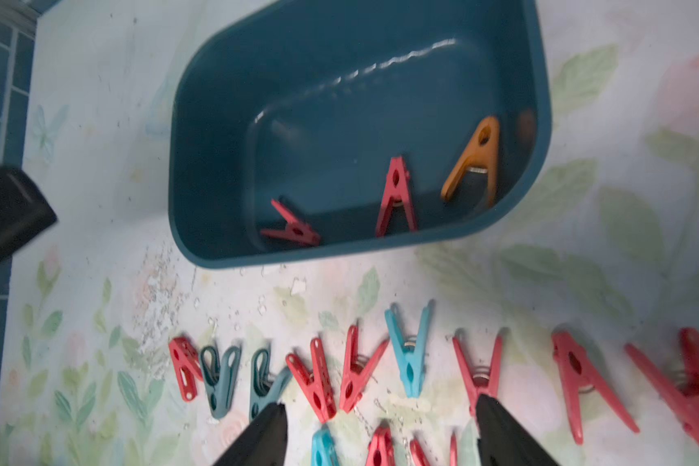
Prompt: What's the left/right, up/down, in/out move that gets the jaws onto the orange clothespin seen at [481, 154]?
Response: right by 0.07 metres / up by 0.06 metres / forward by 0.13 metres

Prompt: Are the gripper fingertips closer than 0.3 metres to the red clothespin seen at [695, 403]?
Response: yep

Prompt: The light blue clothespin seen at [410, 354]: how far in front of the fingers, along the direction the hand points?
Response: approx. 0.08 metres

Prompt: Does the light blue clothespin seen at [410, 354] sit on the left-hand side of the gripper in this picture?
Response: nope

